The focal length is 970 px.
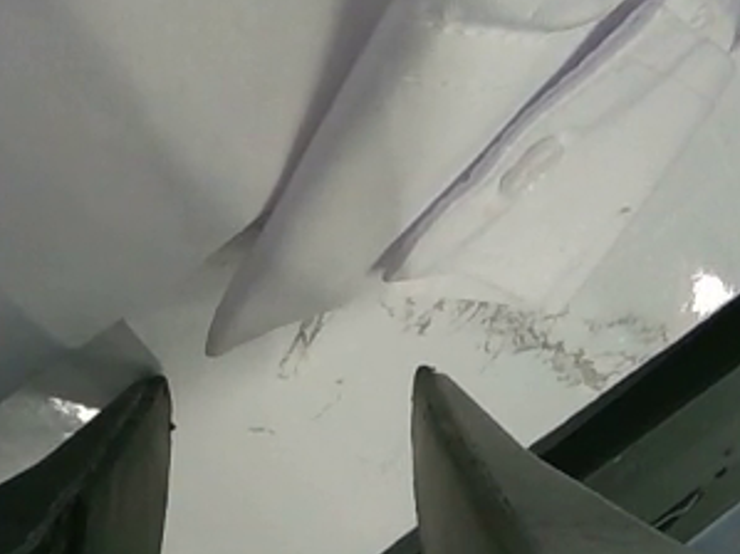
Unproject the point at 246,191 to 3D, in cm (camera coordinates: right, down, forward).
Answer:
(-1.7, -1.2, 13.1)

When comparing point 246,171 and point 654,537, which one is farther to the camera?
point 246,171

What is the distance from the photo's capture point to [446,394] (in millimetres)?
132

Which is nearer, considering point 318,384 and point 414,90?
point 414,90

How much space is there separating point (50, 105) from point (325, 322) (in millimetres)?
69

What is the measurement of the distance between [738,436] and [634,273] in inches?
5.49

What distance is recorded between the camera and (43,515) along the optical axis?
0.290 feet

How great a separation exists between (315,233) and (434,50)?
0.03 m

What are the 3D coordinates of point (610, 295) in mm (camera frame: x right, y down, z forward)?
(52, 4, 216)

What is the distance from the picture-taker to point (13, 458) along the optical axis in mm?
139

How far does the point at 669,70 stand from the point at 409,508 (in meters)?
0.12

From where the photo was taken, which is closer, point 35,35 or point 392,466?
point 35,35

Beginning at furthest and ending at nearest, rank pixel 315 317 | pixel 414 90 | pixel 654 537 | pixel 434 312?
pixel 434 312 → pixel 315 317 → pixel 414 90 → pixel 654 537

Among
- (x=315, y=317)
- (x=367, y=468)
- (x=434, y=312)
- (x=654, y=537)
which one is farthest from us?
(x=367, y=468)

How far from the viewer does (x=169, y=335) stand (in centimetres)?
14.2

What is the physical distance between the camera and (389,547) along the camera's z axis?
240 millimetres

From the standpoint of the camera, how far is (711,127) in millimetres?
193

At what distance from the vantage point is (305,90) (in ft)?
0.41

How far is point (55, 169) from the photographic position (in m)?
0.11

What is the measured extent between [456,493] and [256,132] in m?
0.05

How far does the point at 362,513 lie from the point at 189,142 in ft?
0.40

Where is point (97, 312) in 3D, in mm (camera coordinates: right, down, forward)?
(-37, 5, 129)

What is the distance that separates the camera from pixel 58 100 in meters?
0.11
